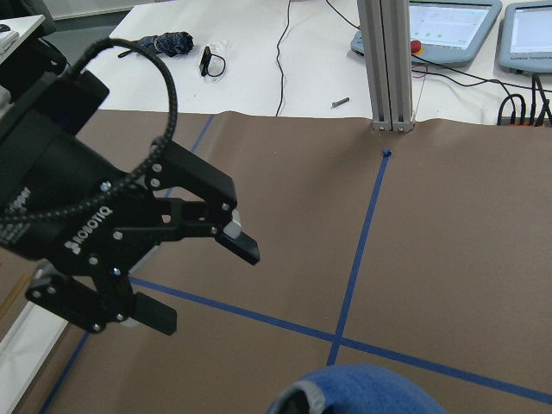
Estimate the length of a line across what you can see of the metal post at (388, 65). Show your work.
True size ≈ 6.2 cm
Endpoints: (367, 66), (410, 64)
Apparent size = √((410 - 367)² + (66 - 64)²) = 43 px
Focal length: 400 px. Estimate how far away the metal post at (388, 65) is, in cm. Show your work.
Distance = focal length × true size / apparent size = 400 × 6.2 / 43 = 57.7 cm
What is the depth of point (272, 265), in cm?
63.1
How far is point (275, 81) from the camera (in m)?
1.073
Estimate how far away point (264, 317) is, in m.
0.584
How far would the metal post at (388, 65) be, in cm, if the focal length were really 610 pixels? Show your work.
Distance = focal length × true size / apparent size = 610 × 6.2 / 43 = 88.0 cm
